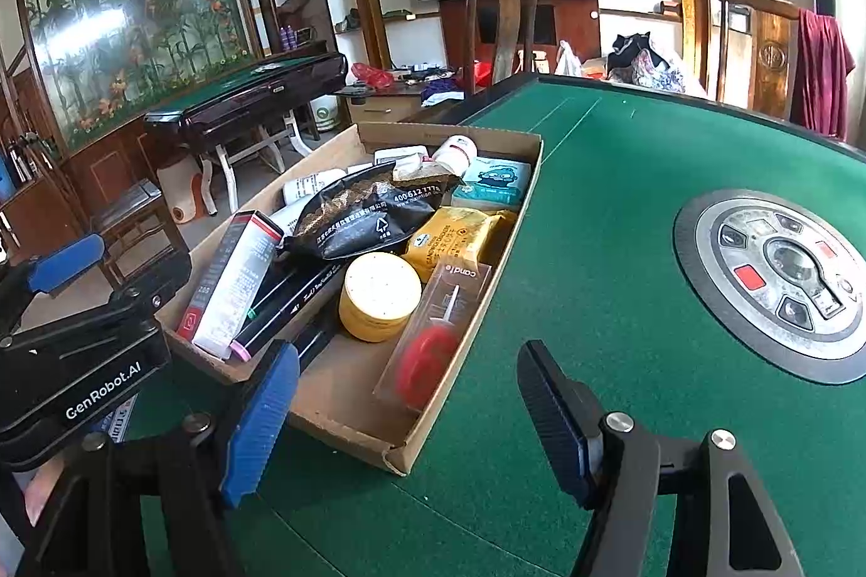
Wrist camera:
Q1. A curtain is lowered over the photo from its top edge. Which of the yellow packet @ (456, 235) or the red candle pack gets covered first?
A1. the yellow packet

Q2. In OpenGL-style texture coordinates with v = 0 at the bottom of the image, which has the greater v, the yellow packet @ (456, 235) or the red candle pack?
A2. the yellow packet

